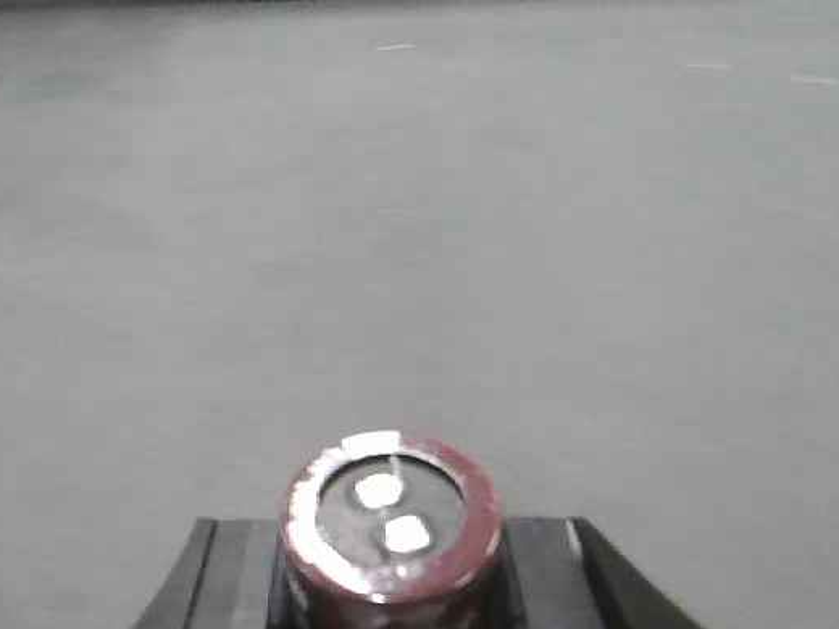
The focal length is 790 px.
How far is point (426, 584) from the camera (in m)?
0.100
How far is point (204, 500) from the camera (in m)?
0.506
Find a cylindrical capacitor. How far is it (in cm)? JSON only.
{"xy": [392, 520], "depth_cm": 10.7}
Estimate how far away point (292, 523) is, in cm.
10.4
